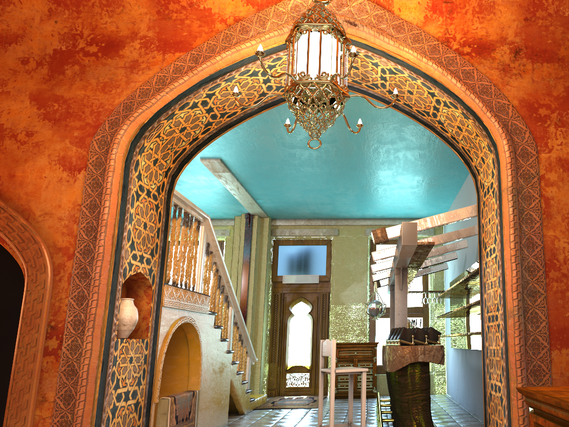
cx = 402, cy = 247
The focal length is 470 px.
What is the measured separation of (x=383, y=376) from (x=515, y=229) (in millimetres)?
8144

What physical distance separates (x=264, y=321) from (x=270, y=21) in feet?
26.9

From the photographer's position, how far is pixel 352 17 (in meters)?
4.68

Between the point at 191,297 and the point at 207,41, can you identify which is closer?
the point at 207,41

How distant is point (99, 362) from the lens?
407 centimetres

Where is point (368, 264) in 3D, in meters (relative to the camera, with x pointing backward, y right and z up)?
(-12.24, -0.77, -0.44)

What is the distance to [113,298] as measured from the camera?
4273mm

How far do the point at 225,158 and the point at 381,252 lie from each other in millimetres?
3457

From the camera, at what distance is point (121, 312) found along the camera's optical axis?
4.56m

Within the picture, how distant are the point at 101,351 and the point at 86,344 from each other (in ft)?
0.51

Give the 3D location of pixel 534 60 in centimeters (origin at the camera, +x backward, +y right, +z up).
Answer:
(-480, 135, 190)

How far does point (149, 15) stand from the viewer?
464cm

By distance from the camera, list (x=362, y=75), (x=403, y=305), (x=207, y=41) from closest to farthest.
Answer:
(x=207, y=41), (x=362, y=75), (x=403, y=305)

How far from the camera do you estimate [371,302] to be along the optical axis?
8927 mm

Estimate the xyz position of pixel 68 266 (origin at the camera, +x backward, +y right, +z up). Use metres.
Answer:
(-4.19, -2.92, -0.16)

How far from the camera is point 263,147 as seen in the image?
7735 millimetres

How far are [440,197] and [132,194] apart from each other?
23.0 ft

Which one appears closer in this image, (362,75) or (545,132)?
(545,132)

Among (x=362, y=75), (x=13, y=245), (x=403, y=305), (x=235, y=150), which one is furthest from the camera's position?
(x=235, y=150)

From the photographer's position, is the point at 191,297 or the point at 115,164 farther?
the point at 191,297

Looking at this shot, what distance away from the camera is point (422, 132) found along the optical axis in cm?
728

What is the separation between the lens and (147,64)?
181 inches

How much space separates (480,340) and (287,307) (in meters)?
6.02
